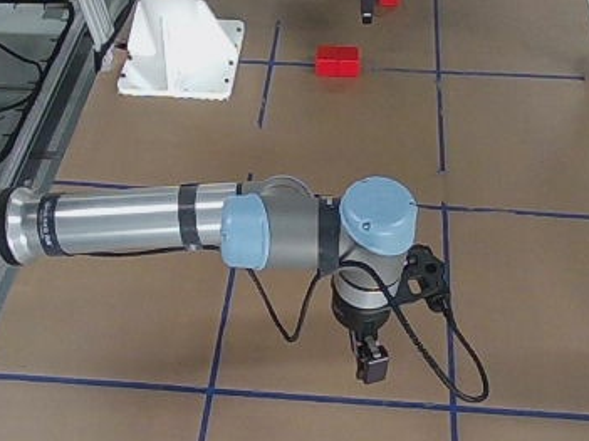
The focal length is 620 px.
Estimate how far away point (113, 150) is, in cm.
132.6
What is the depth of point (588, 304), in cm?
111.8
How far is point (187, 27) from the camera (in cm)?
135.4
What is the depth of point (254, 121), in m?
1.373
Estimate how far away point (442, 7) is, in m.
1.619
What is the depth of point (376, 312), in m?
0.720
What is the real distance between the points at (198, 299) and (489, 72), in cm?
86.4
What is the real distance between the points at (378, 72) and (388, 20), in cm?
19.4
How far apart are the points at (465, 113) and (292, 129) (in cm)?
39.1
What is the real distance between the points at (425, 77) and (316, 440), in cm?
86.9
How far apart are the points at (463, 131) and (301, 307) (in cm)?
55.3
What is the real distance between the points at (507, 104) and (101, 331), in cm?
97.8
